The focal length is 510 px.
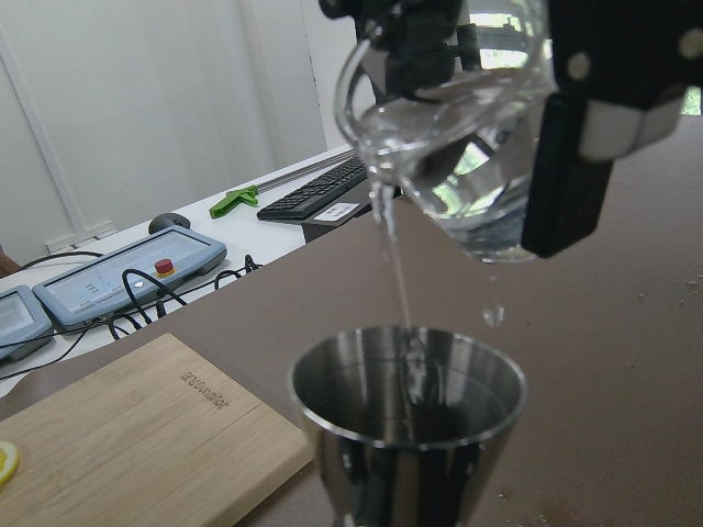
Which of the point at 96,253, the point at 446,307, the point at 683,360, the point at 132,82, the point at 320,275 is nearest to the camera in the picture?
the point at 683,360

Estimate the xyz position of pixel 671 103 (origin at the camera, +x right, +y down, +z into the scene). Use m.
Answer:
(0.058, -0.030, 0.092)

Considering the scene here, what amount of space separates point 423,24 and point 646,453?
321 millimetres

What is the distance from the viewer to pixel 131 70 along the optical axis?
232.6 cm

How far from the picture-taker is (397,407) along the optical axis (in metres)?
0.157

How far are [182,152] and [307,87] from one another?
30.29 inches

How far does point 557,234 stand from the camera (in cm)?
11.7

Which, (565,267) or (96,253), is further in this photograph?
(96,253)

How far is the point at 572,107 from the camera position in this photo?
99 millimetres

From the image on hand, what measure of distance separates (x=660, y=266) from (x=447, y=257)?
224 millimetres

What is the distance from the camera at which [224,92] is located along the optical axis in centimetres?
249.3

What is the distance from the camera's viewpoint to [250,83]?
2389mm

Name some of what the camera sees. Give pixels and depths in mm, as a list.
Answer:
- jigger [409,434]: 154 mm

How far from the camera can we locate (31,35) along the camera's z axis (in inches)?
80.06

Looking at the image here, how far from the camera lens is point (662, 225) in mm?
606

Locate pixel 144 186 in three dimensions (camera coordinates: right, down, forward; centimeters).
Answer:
(-100.9, -39.1, 248.2)

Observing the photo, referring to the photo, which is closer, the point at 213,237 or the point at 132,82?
the point at 213,237

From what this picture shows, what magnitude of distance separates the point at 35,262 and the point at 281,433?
0.964 meters
